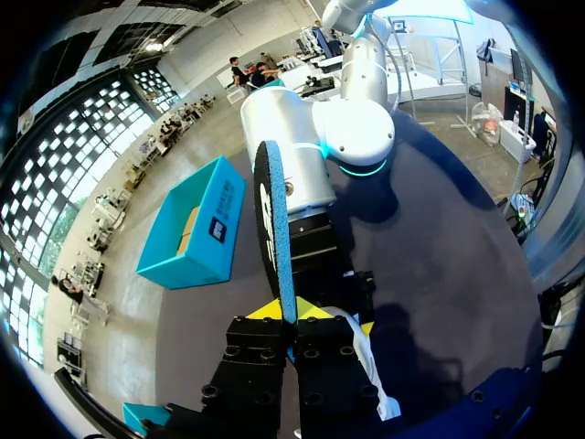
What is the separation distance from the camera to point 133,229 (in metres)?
3.853

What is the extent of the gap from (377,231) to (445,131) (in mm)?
1967

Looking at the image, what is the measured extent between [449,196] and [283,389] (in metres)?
0.496

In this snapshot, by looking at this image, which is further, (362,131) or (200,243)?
(200,243)

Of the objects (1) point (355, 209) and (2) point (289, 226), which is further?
(1) point (355, 209)

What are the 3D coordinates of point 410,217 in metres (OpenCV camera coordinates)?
(0.237, -0.014, 0.330)

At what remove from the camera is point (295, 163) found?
213 mm

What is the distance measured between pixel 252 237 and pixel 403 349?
423mm

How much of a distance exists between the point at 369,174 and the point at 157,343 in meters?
0.744

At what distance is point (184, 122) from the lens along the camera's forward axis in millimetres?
6962

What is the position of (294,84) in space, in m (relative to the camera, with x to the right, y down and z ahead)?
(0.074, -2.686, 3.028)

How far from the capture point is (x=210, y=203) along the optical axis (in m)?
0.463

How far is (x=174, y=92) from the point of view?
20.818ft

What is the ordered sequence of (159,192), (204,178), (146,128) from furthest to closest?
(146,128)
(159,192)
(204,178)

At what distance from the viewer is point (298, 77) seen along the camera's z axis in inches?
116.30

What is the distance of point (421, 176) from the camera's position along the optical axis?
36.5cm

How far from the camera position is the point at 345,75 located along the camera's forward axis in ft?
0.937

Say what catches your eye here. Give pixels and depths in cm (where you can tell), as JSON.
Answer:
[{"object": "shoe", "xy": [365, 357], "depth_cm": 17.2}, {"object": "blue insole", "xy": [272, 230]}]
